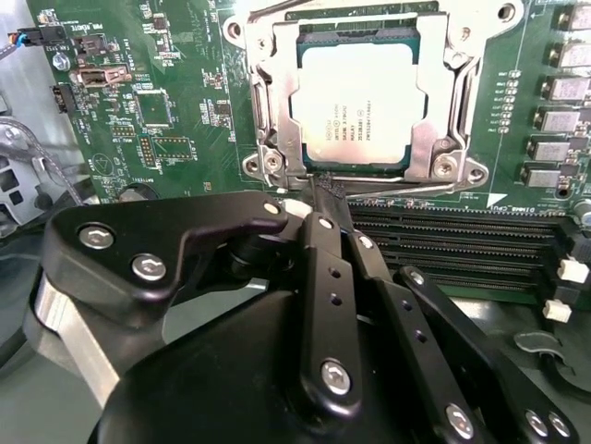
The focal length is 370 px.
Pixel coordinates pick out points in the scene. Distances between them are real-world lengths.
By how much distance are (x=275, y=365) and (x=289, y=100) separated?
102mm

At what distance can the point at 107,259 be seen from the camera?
0.071 metres

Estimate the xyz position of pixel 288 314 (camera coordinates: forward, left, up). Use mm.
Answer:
(85, 1, -22)

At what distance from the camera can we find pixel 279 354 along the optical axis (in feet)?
0.240

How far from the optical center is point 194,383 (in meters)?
0.060

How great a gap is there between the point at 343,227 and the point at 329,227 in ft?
0.040

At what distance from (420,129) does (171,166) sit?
11.7 centimetres

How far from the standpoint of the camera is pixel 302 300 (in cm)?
8.6

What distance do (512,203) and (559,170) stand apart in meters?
0.021

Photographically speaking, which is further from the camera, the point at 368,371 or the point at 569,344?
the point at 569,344

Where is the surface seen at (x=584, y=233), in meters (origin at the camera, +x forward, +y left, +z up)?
(0.135, -0.108, -0.005)

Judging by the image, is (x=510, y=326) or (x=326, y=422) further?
(x=510, y=326)

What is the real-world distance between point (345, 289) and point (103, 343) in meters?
0.055

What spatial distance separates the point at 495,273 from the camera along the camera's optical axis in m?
0.160

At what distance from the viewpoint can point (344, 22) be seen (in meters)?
0.126

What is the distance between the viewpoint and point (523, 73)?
0.123 metres

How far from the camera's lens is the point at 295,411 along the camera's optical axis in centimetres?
6.3

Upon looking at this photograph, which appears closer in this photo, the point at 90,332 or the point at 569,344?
the point at 90,332

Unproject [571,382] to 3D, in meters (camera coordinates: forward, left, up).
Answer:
(0.135, -0.103, -0.061)

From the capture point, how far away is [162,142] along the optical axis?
0.174 metres

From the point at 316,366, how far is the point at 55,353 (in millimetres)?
54

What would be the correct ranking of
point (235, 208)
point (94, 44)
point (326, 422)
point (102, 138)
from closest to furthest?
point (326, 422) < point (235, 208) < point (94, 44) < point (102, 138)

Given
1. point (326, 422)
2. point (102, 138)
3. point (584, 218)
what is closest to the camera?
point (326, 422)
